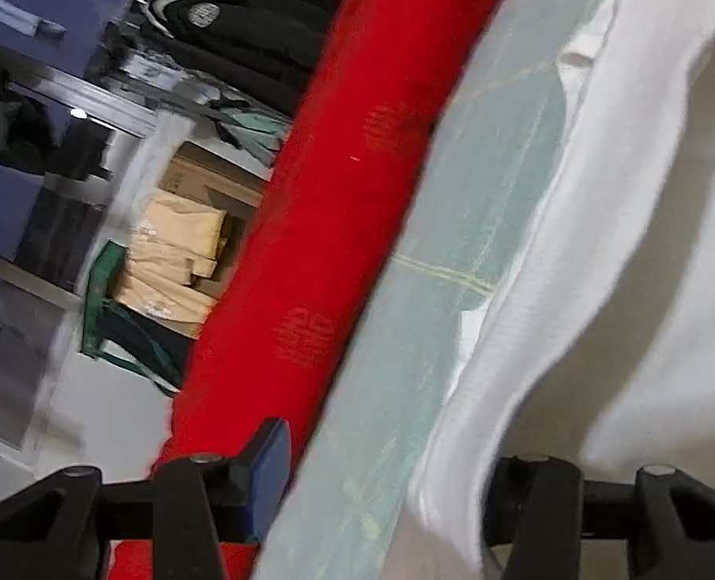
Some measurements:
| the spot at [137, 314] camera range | 1.73 metres. |
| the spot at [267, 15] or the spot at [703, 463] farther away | The spot at [267, 15]. |
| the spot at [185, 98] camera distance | 1.87 metres. |
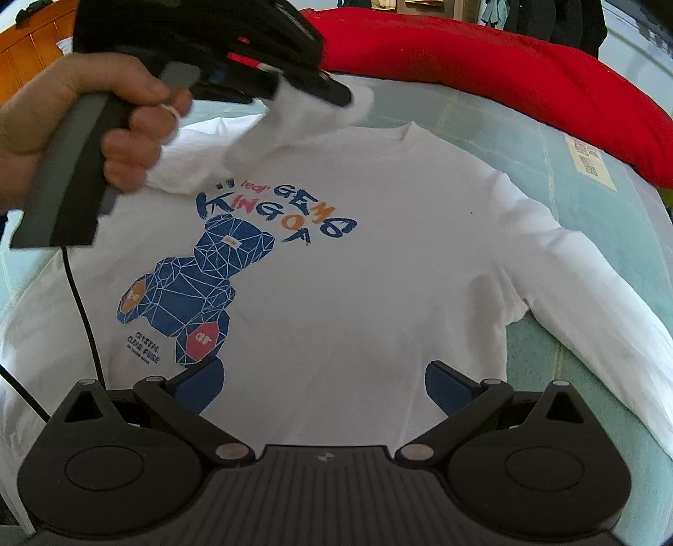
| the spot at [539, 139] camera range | 0.36 metres. |
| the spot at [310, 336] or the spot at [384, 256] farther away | The spot at [384, 256]. |
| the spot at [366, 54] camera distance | 0.45 metres. |
